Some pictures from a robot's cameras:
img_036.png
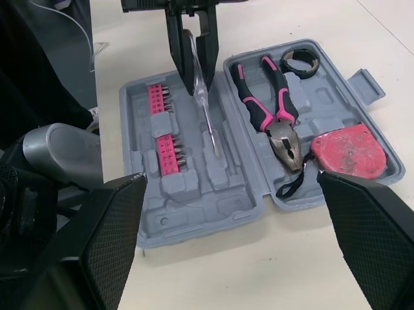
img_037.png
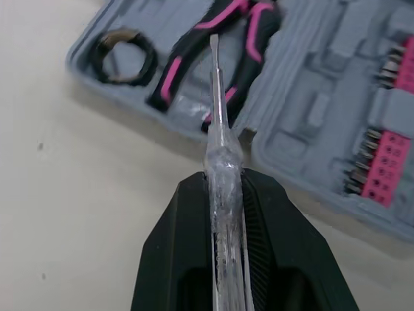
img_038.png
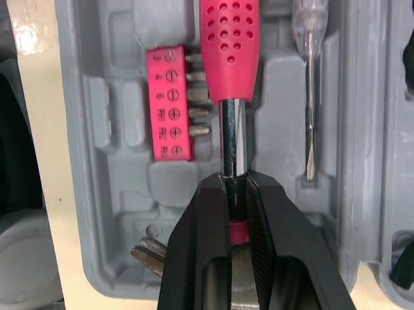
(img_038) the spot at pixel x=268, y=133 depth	10.4 centimeters
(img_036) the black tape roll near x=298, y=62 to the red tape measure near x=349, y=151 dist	13.7 centimeters
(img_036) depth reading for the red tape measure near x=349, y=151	23.1 centimeters
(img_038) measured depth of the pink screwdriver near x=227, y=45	9.0 centimeters
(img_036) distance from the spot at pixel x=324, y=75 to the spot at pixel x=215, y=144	15.5 centimeters
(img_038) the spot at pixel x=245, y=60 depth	9.0 centimeters
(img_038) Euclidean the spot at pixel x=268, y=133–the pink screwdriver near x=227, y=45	3.7 centimeters
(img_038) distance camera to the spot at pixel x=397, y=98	9.6 centimeters
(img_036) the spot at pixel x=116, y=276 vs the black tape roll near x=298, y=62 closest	the spot at pixel x=116, y=276
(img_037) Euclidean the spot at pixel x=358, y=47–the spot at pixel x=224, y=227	18.5 centimeters
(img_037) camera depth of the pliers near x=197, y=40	19.4 centimeters
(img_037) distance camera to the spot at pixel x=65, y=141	18.9 centimeters
